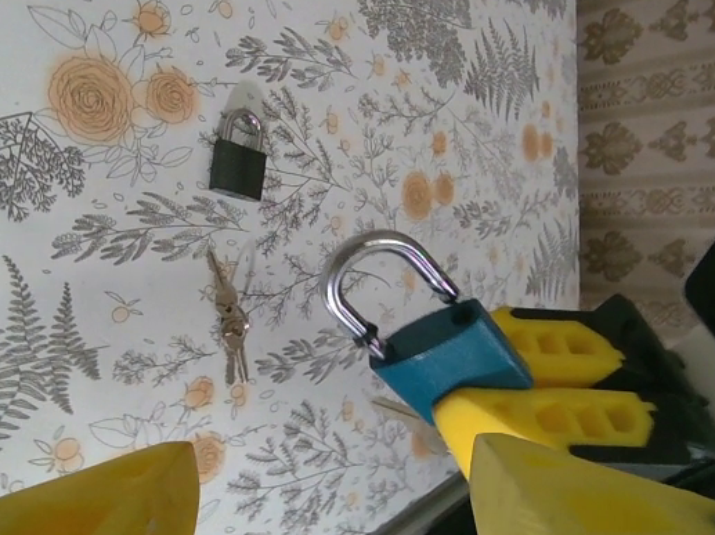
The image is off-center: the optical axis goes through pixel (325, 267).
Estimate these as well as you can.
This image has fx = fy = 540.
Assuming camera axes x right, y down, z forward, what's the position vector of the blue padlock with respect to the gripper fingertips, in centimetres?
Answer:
(3.4, -1.2, 5.6)
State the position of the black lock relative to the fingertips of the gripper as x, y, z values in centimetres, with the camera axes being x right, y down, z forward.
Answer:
(-5.0, -9.2, 20.7)
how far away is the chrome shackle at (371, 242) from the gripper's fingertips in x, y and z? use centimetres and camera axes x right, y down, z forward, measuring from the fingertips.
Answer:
(1.1, -4.1, 6.0)
